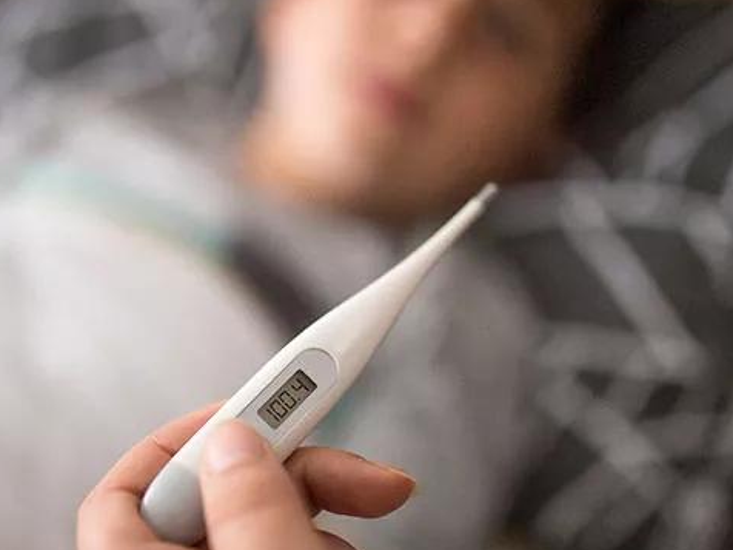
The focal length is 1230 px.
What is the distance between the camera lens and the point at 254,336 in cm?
60

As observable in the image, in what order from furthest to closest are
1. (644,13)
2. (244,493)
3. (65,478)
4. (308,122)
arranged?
(308,122) → (644,13) → (65,478) → (244,493)

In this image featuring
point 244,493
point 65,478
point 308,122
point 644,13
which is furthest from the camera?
point 308,122

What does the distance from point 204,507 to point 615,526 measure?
46 centimetres

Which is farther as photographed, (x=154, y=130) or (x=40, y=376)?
(x=154, y=130)

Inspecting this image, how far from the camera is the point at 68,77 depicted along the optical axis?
840 mm

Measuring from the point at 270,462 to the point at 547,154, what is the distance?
498 mm

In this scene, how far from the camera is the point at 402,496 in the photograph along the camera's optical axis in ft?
1.03

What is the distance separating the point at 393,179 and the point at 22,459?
0.87 feet

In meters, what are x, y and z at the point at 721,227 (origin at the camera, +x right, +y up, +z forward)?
(0.20, 0.03, 0.68)

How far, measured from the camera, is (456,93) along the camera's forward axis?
2.25 ft

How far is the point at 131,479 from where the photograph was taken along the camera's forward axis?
0.29 metres

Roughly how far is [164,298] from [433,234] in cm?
33

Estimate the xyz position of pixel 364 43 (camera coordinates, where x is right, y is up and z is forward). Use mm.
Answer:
(-1, 129, 694)

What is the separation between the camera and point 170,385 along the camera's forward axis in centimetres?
56

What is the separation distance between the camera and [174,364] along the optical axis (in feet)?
1.95

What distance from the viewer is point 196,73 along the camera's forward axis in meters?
0.84

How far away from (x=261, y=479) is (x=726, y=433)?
0.47 m

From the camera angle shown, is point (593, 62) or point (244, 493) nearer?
point (244, 493)

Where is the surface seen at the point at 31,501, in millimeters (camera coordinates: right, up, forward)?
(-151, -102, 545)

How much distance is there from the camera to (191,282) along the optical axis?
68 centimetres

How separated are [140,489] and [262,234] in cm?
46

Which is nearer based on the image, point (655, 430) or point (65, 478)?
point (65, 478)
